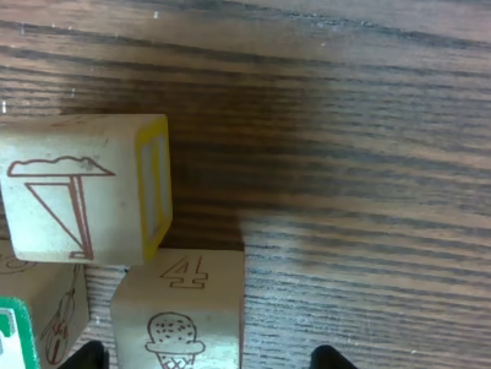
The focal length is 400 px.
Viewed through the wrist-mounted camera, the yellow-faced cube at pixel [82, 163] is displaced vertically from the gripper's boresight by five centimetres up.
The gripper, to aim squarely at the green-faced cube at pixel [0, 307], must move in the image up.
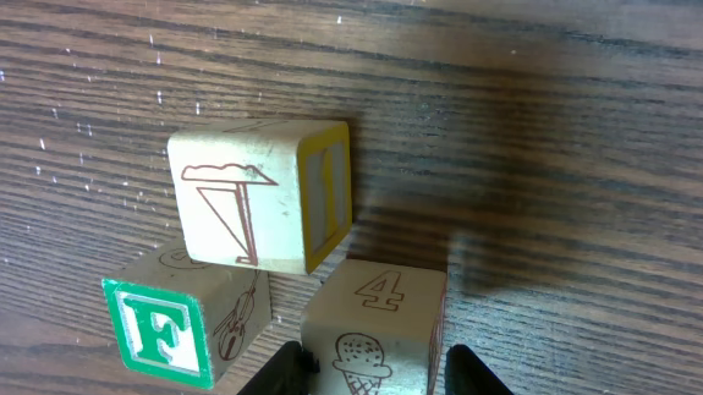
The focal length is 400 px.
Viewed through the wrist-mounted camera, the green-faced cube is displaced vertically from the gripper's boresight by one centimetre up.
